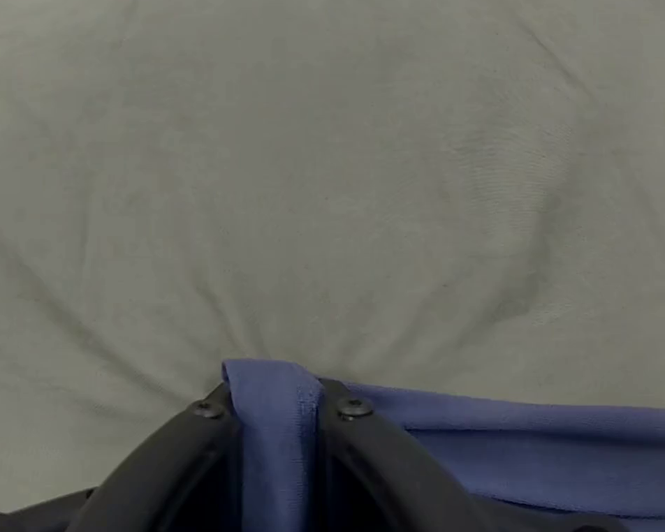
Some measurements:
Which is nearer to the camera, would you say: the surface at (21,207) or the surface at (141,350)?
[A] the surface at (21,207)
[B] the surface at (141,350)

[B]

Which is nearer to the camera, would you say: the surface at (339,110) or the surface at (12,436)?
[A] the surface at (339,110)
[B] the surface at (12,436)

[B]

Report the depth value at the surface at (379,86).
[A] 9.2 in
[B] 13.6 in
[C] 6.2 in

[C]

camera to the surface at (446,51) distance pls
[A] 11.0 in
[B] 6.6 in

[B]

